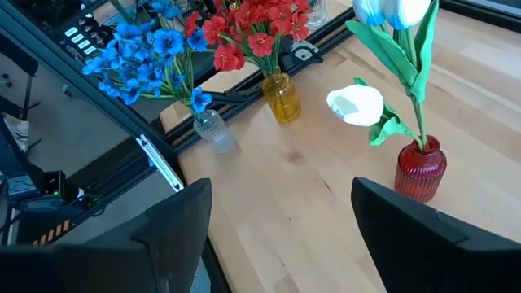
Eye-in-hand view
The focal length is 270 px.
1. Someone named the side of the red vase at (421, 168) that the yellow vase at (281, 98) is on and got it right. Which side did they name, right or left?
Left
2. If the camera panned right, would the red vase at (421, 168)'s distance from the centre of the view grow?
No
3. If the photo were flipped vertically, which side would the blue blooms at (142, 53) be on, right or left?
Left
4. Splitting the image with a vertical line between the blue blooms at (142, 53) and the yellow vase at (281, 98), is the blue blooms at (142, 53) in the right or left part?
Left
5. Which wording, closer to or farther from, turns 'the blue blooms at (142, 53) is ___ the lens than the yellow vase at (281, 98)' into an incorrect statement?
Farther from
